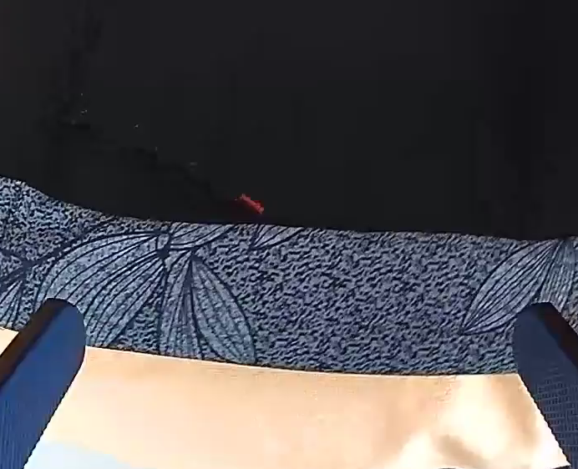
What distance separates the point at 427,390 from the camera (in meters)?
0.204

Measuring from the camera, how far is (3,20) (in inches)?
7.26

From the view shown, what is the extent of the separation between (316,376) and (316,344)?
3.9 cm

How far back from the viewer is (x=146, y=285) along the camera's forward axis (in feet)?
0.570

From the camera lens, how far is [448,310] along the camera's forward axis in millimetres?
173

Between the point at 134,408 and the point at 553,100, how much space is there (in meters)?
0.216

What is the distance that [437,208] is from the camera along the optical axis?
0.584 feet

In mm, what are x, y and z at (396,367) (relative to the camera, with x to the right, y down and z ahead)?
(37, 47, 175)

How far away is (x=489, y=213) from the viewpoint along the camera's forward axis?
0.176 metres

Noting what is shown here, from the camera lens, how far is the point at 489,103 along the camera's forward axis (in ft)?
0.588

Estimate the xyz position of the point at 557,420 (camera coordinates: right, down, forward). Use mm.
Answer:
(54, 40, 92)

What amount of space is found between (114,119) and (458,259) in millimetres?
135

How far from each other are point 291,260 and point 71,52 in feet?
0.390

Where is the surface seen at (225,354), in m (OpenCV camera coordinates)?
(-0.022, 0.042, 0.176)

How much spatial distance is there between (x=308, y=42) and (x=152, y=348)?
12.6 centimetres

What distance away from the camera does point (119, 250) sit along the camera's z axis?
6.93 inches

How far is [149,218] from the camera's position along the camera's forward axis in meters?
0.182
